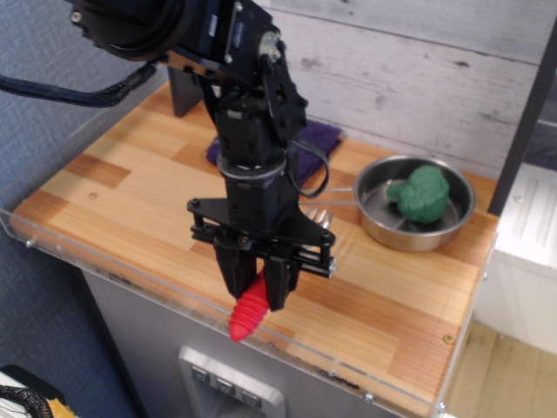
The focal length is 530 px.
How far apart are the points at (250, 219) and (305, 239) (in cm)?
3.5
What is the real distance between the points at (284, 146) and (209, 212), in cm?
7.9
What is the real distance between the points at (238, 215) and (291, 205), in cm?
3.8
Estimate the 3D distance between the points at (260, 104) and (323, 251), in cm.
9.6
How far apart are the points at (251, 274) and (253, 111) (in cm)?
14.0
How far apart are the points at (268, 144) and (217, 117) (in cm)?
3.2
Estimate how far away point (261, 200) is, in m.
0.307
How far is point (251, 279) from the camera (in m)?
0.379
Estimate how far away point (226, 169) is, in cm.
29.9
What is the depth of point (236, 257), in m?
0.349
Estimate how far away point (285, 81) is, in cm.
27.2
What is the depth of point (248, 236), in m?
0.326
